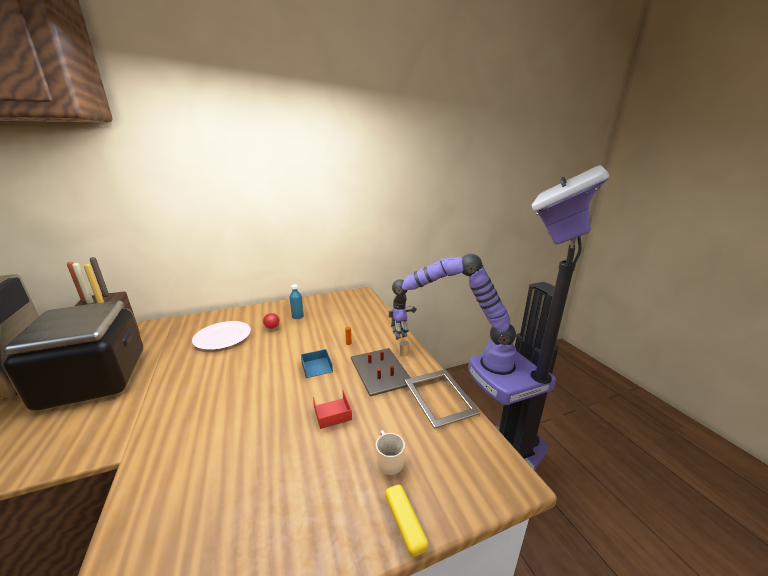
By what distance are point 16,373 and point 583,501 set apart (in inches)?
106.07

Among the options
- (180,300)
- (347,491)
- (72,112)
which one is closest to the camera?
(347,491)

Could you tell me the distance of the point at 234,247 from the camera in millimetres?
1976

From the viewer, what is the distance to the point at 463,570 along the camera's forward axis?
99.1 centimetres

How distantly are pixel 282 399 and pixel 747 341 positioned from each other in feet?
9.287

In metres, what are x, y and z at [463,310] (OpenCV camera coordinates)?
(0.671, 0.190, 2.832)

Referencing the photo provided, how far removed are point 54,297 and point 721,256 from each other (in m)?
3.952

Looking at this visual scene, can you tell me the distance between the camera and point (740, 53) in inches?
77.73

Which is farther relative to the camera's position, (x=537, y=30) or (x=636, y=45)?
(x=636, y=45)

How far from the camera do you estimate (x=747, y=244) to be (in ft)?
6.777

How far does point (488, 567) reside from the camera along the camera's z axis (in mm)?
1047

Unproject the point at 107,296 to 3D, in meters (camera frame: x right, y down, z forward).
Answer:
(-1.344, 0.041, 1.629)

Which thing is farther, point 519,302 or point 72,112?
point 519,302

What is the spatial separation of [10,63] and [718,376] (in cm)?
397.4

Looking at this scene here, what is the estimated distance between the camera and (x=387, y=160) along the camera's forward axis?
2.116 metres

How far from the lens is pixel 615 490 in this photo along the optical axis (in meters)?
1.968

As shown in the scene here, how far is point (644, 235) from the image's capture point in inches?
102.52

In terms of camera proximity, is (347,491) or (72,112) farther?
(72,112)

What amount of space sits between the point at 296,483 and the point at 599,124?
3.144 meters

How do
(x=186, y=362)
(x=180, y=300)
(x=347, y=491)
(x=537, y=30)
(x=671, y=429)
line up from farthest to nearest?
(x=671, y=429) → (x=537, y=30) → (x=180, y=300) → (x=186, y=362) → (x=347, y=491)

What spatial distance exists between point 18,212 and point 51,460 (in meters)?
1.215

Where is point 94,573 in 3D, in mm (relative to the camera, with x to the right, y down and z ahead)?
(-690, 680, 799)

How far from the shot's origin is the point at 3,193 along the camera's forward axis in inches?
60.10
